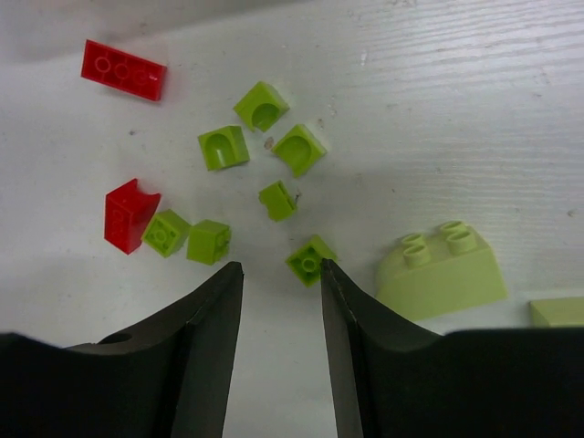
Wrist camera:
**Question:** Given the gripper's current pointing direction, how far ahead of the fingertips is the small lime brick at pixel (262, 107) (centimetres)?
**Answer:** ~4.6 cm.

